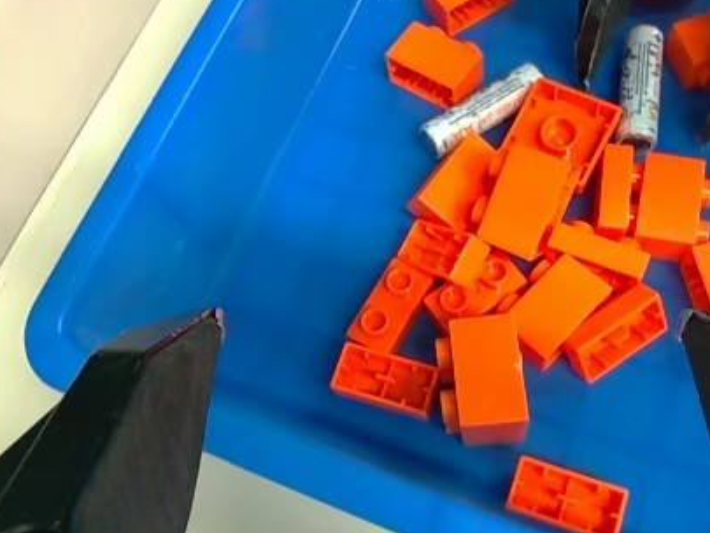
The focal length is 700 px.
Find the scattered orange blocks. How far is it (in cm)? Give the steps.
Pixel: (539, 288)
Endpoints: (530, 289), (576, 327)
Span in pixels = sqrt((576 - 530)^2 + (327 - 289)^2) = 60 px
Actual span ≈ 1.7 cm
Depth = focal length * actual span / span in pixels = 700 * 1.7 / 60 = 19.8 cm
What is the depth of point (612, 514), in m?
0.18
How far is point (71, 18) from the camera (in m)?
0.29
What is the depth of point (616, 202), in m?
0.21
